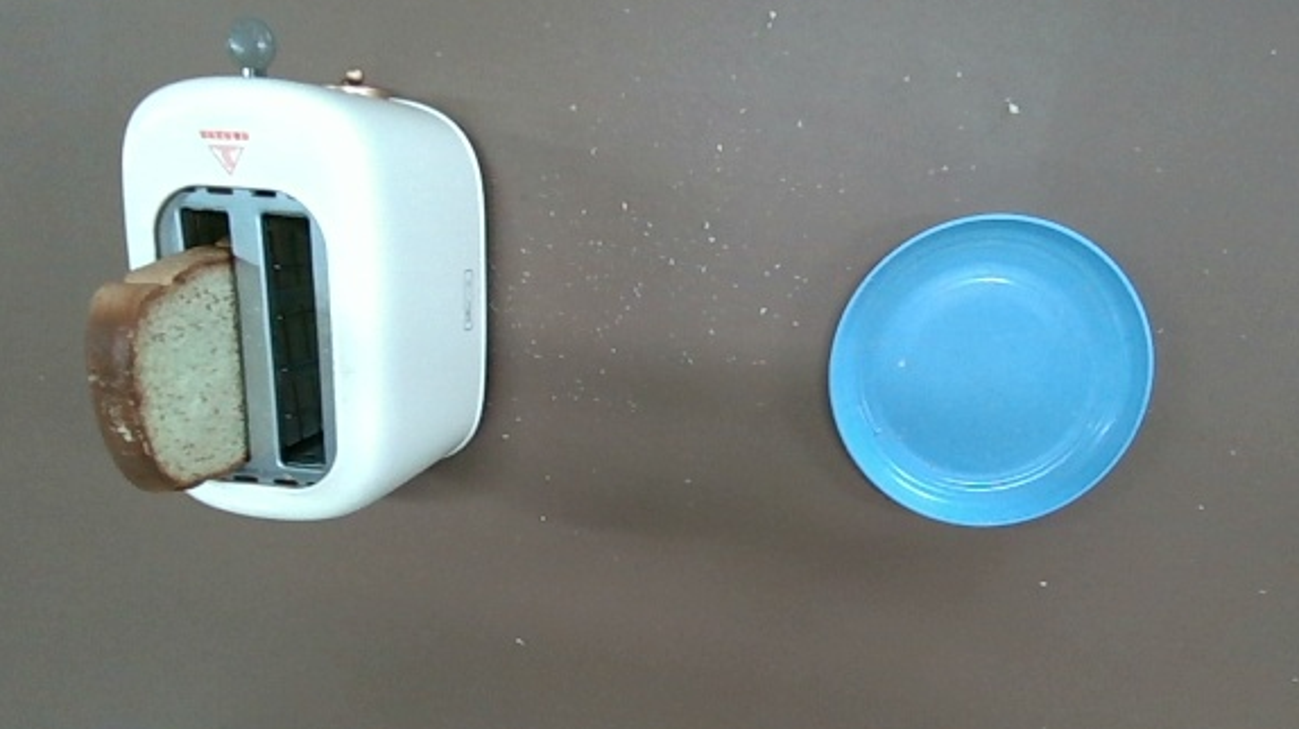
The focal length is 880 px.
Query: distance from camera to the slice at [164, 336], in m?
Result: 0.387m
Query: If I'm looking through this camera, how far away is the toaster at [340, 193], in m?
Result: 0.413m
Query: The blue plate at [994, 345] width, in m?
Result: 0.196m
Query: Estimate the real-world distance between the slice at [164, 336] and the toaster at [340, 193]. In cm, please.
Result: 10.1cm
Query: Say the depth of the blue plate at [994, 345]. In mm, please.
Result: 557mm
